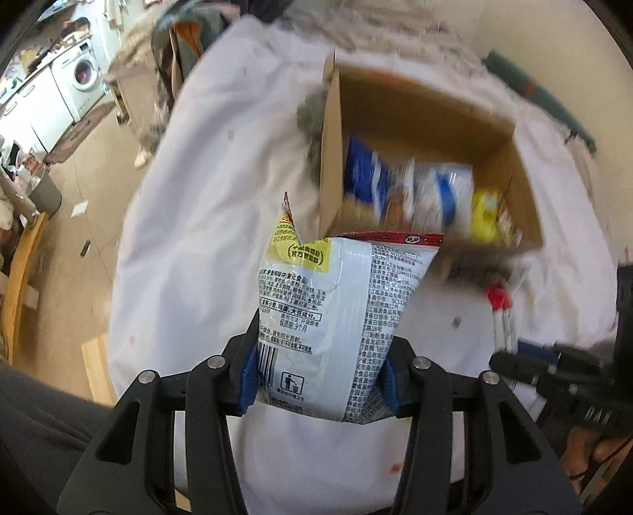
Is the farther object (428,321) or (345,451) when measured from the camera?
(428,321)

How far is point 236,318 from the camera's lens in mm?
220

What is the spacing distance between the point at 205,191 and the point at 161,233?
0.078 m

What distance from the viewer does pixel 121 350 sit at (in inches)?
7.01

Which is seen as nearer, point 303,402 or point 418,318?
point 303,402

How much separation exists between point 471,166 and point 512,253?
197mm

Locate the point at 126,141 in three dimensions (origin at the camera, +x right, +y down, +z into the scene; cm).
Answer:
(-115.1, -67.6, 100.5)

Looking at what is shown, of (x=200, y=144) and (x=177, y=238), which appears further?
(x=200, y=144)

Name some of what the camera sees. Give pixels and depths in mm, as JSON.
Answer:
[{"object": "white chip bag", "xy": [336, 313], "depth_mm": 86}]

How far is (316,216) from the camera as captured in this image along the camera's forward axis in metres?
0.282

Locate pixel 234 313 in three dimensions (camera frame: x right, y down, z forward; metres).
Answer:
(-0.080, 0.057, 0.222)

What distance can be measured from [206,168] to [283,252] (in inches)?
10.55

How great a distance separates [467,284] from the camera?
265 mm

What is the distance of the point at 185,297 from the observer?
21.6cm

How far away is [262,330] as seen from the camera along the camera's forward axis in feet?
0.289

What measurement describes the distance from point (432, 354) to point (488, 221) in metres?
0.194

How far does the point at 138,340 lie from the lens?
0.611 feet

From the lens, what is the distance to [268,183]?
0.990 ft
